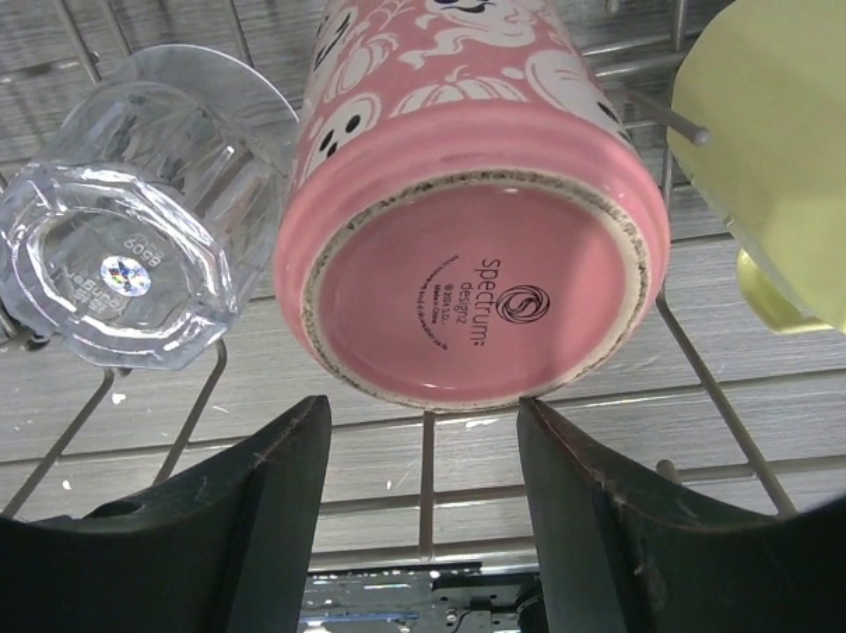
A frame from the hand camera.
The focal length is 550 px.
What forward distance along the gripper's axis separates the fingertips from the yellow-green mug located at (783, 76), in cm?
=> 7.1 centimetres from the fingertips.
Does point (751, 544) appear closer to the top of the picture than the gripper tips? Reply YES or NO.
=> NO.
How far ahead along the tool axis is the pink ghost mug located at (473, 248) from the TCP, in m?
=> 0.007 metres along the approach axis.
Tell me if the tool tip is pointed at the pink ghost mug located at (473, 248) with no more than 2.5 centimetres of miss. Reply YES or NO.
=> NO
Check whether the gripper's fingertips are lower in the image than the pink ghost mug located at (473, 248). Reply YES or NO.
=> YES.
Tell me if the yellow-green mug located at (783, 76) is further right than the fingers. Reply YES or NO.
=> YES
